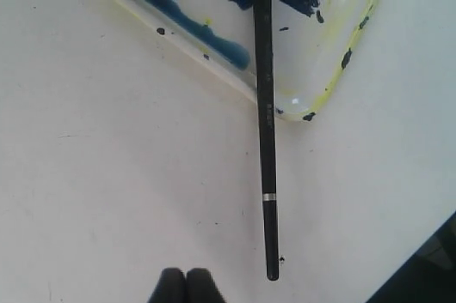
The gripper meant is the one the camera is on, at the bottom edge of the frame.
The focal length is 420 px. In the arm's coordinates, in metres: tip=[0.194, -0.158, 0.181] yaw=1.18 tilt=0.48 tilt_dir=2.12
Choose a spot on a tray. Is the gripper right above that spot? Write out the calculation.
Tray: at (317, 33)
Spot straight below the gripper: (108, 241)
Offset right in the image ≈ 0.152 m
Offset up in the image ≈ 0.151 m
Image right, in the arm's axes = (cos(yaw), sin(yaw)) = (cos(1.18), sin(1.18)) = (0.381, 0.925)
Image up, in the arm's axes = (-sin(yaw), cos(yaw)) = (-0.925, 0.381)
Move = offset right × image right + offset up × image up = 0.152 × (0.381, 0.925) + 0.151 × (-0.925, 0.381) = (-0.082, 0.198) m
New position = tip + move = (0.194, -0.158) + (-0.082, 0.198) = (0.112, 0.040) m
Length of the move = √((-0.082)² + 0.198²) = 0.214 m
Lined up (within 0.02 m)? 0.214 ≥ 0.02, so no
